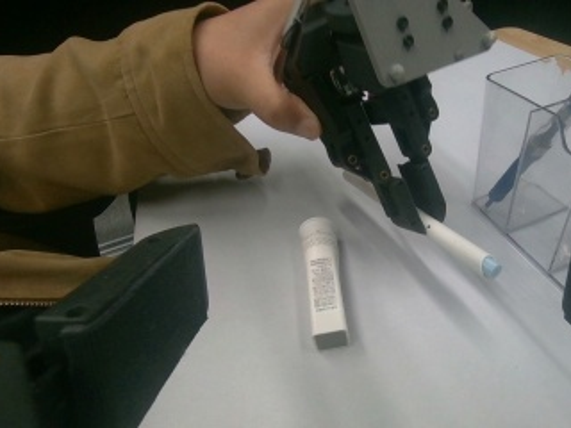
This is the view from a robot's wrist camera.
- Grasp planning: width of the small white tube seen at (318, 230) (cm)?
- 1.8 cm
